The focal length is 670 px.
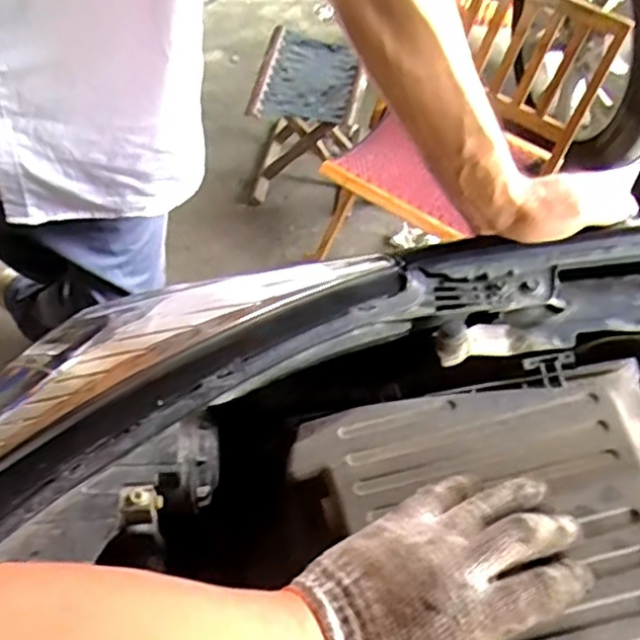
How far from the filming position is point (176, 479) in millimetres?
510

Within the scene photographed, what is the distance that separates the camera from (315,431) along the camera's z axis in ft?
1.674

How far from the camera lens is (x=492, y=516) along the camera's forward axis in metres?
0.395

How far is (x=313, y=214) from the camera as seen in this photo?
175.6cm

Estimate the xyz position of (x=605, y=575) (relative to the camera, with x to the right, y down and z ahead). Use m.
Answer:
(0.172, 0.154, 0.404)

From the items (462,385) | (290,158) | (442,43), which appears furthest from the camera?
(290,158)

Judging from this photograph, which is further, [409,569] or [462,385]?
[462,385]

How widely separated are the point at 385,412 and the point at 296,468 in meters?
0.081

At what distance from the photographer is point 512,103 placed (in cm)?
126.4

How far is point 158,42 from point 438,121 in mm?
264

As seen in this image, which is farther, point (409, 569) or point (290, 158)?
point (290, 158)

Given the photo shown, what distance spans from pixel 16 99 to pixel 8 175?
0.098 metres

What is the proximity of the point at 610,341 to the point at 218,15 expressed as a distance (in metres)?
2.016

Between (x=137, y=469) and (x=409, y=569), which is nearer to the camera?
(x=409, y=569)

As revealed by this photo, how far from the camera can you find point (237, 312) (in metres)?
0.515

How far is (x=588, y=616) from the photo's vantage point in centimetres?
39.3

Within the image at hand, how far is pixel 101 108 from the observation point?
627 mm

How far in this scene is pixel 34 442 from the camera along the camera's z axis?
47.9 centimetres

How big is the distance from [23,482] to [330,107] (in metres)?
1.212

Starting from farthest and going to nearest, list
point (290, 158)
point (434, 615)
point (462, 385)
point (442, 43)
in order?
point (290, 158) → point (462, 385) → point (442, 43) → point (434, 615)

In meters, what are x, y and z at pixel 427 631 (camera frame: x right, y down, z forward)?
(0.056, 0.162, 0.348)

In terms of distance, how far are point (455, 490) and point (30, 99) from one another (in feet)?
1.653

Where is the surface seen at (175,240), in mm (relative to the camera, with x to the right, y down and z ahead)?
(-351, -193, 1628)
